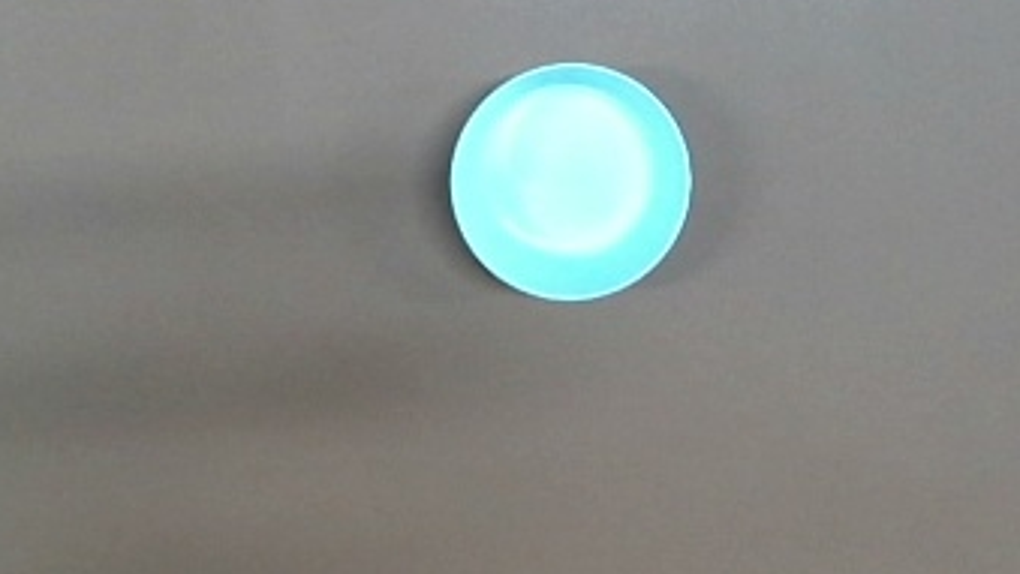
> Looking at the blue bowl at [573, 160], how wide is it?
4.8 inches
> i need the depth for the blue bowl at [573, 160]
24.1 inches
